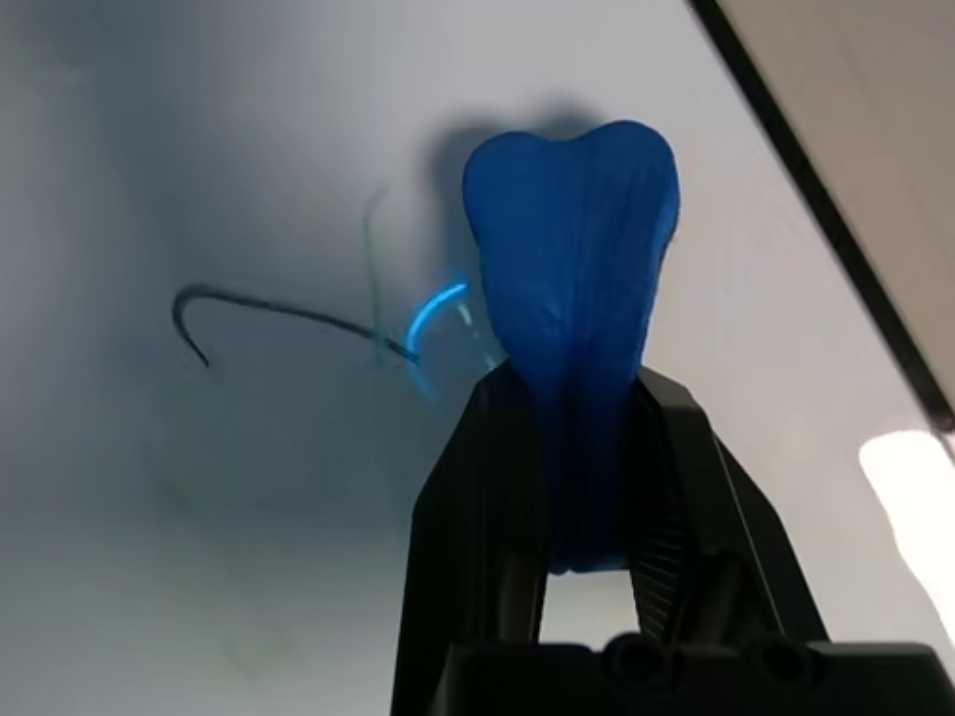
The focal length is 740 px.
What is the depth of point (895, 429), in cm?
18.1
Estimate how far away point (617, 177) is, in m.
0.124
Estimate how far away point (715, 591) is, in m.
0.085
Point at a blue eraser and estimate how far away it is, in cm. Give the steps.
Pixel: (572, 217)
Edges: (566, 142), (606, 569)
Span in pixels = sqrt((606 - 566)^2 + (569 - 142)^2) = 429 px
Actual span ≈ 7.3 cm
Depth = focal length * actual span / span in pixels = 740 * 7.3 / 429 = 12.6 cm
